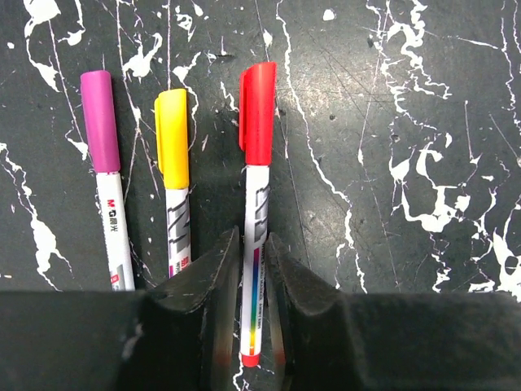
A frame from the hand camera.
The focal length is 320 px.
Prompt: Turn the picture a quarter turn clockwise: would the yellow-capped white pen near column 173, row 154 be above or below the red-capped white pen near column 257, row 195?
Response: above

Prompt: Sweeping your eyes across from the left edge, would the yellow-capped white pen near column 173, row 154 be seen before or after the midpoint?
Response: before

